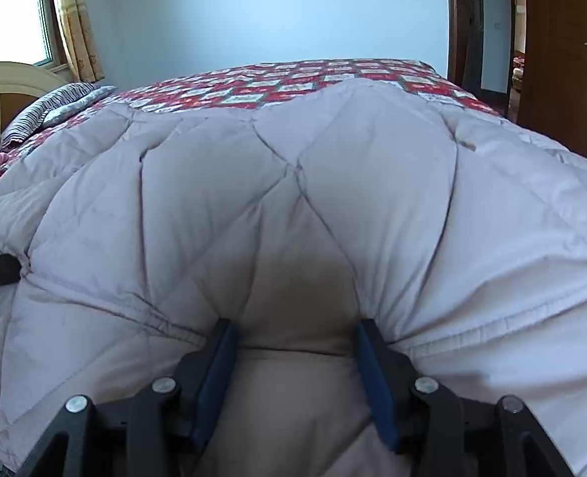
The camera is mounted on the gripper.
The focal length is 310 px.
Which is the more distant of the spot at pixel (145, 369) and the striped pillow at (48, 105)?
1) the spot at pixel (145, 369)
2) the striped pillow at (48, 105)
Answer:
2) the striped pillow at (48, 105)
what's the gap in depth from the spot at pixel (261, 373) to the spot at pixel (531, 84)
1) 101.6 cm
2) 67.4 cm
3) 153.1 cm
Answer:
3) 153.1 cm
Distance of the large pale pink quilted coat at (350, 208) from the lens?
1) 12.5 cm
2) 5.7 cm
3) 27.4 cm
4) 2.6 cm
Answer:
1) 12.5 cm
